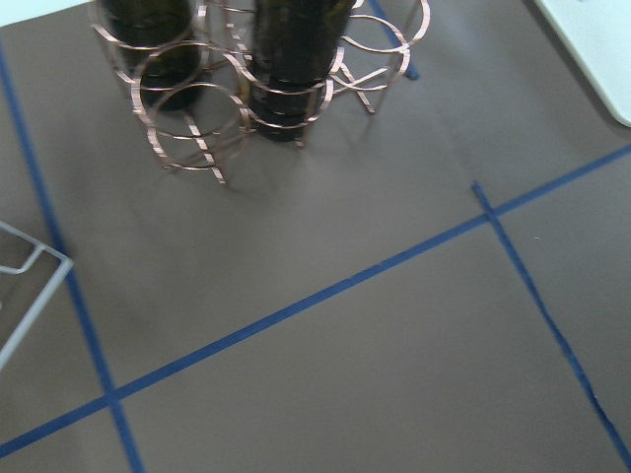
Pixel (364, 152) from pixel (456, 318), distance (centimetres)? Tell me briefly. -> Around 19.5 centimetres, point to point.
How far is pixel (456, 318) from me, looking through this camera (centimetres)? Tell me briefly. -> Somewhere near 45.2 centimetres.
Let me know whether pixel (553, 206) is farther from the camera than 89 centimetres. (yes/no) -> No
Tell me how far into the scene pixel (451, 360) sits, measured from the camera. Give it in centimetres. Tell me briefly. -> I'd say 44.2 centimetres.
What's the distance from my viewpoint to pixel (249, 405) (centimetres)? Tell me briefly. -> I'd say 41.0 centimetres.
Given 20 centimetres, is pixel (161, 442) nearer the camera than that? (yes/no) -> No
